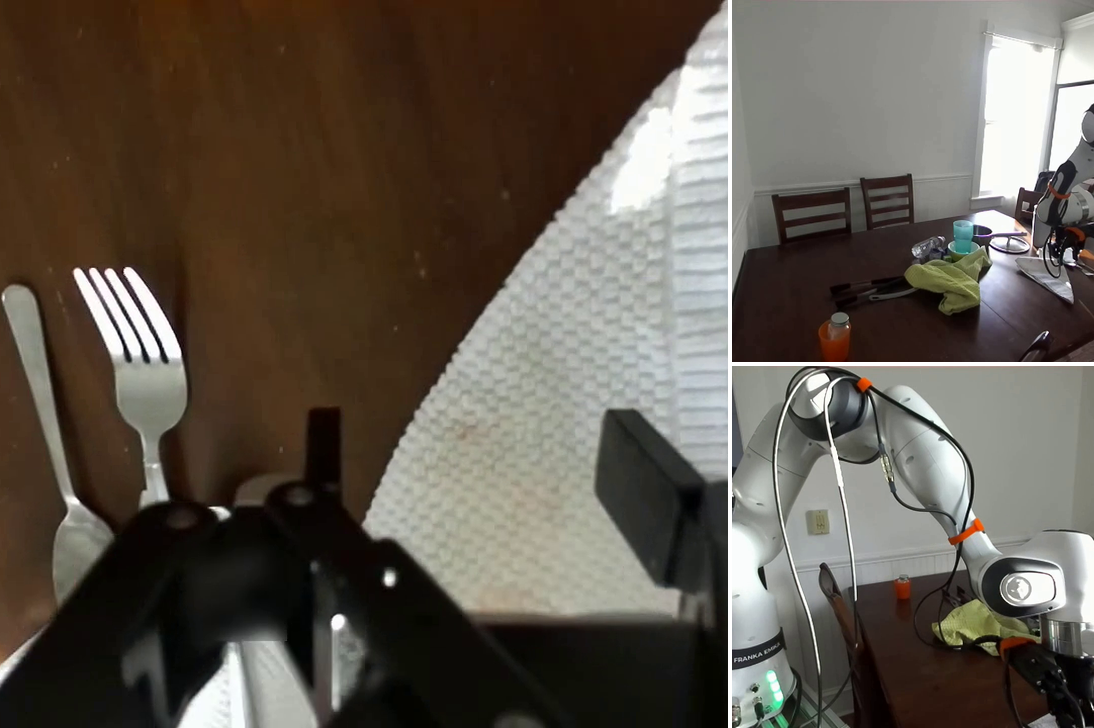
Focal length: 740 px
farther from camera: the fork at pixel x=151, y=393 than point x=132, y=584? Return a boolean.
True
distance from camera to the bench at pixel x=293, y=201? No need to be exact. Spell it out.
Two hundred twenty-five millimetres
the depth at point x=148, y=308? No need to be exact. Spell it out.
Two hundred forty-six millimetres
What's the depth of point x=236, y=571 in this frame? No need to be exact. Spell it out.
One hundred thirteen millimetres
